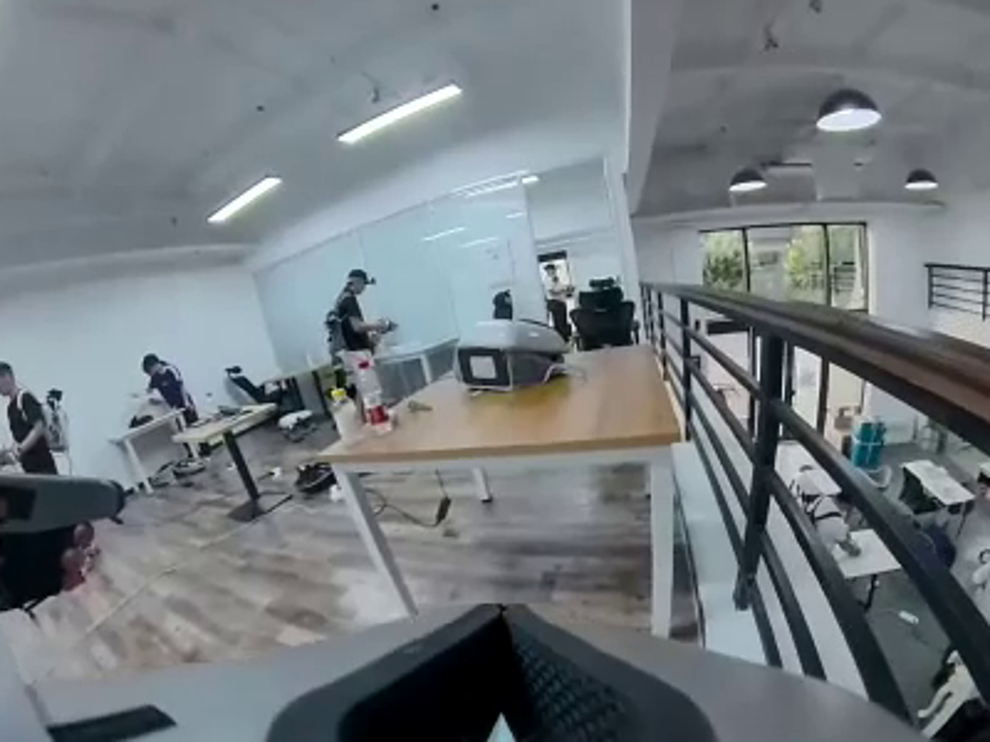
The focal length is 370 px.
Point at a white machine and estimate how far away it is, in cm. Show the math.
Pixel: (498, 352)
Endpoints: (456, 354), (563, 354)
Size in the image = 563 - 456 = 107 px
Actual size ≈ 39.3 cm
Depth = focal length * actual size / size in the image = 370 * 39.3 / 107 = 135.9 cm
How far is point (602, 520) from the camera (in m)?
1.741
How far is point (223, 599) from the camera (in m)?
1.615
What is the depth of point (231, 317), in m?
4.914
